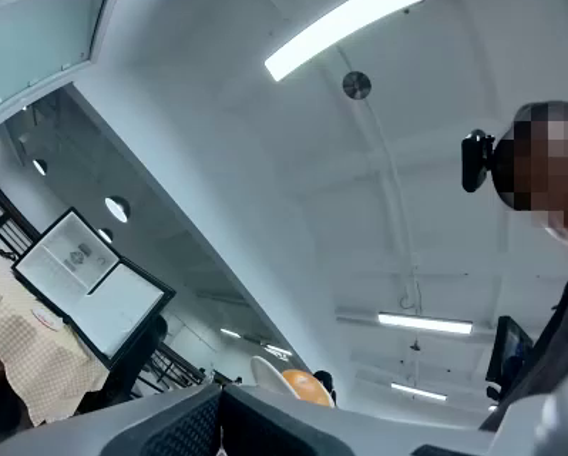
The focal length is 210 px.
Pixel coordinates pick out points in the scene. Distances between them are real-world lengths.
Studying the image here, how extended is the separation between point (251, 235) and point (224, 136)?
1.375 meters

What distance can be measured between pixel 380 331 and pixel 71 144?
7513 millimetres

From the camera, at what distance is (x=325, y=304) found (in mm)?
4101

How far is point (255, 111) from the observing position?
2.780 m

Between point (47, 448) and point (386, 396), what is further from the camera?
point (386, 396)

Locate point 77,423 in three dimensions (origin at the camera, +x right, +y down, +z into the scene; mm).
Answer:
(-64, 63, 30)

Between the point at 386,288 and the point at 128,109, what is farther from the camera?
the point at 386,288

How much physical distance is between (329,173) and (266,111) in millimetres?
1119

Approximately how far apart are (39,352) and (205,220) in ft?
6.769

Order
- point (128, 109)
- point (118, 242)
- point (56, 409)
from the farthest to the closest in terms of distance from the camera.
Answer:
point (118, 242) > point (128, 109) > point (56, 409)

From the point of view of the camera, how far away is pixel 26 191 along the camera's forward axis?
9.521ft

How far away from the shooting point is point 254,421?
0.215 feet

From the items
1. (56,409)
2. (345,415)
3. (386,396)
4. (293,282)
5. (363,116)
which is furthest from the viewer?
(386,396)

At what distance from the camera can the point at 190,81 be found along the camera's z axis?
2481 mm

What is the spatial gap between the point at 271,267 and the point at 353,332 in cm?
278.1

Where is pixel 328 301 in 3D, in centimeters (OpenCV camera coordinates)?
(91.2, 140.0, 418.7)

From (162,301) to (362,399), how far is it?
6.148 meters

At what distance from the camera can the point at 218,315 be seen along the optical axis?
214.41 inches

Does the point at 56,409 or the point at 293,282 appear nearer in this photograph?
the point at 56,409

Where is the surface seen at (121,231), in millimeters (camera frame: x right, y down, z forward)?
(-3646, -77, 4045)

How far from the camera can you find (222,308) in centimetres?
540.0

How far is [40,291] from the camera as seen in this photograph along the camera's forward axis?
1.930 feet

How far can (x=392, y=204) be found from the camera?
9.521ft
